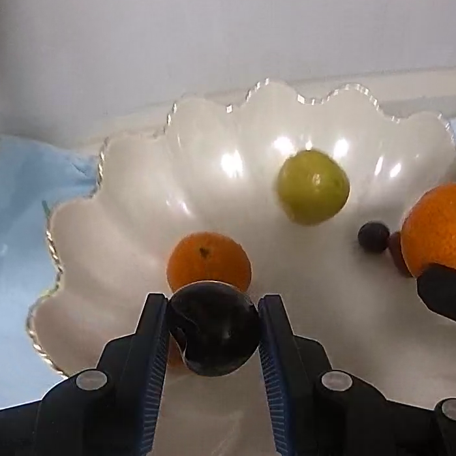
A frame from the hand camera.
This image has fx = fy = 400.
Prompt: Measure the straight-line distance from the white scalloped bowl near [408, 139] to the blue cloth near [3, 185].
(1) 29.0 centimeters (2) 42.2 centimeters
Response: 1

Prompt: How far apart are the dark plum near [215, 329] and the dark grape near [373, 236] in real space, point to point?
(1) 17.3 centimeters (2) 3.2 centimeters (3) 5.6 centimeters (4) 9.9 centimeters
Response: 1

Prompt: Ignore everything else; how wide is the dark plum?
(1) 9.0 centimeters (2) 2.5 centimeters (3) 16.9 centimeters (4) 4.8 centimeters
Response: 2

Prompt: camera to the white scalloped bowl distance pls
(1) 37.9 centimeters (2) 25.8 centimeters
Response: 2

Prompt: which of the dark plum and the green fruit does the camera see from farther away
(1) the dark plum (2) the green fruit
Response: 2

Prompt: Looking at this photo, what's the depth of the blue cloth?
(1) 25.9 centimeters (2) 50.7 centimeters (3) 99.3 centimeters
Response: 1

